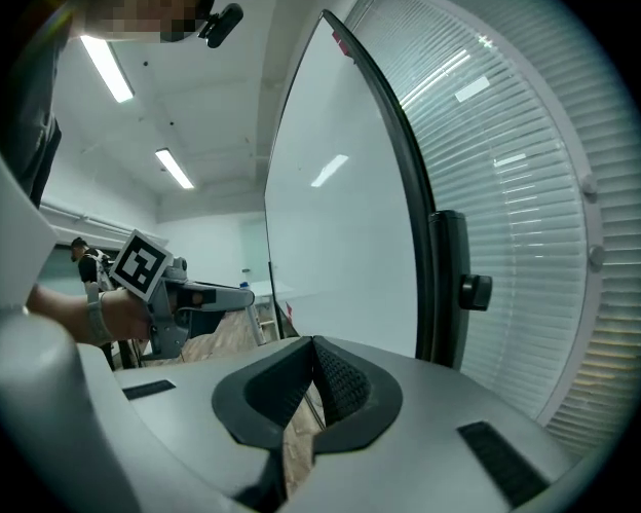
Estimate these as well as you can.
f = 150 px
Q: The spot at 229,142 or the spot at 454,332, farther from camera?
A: spot at 229,142
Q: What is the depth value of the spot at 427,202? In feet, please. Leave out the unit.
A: 0.4
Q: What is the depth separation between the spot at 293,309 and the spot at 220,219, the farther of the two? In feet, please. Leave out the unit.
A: 8.6
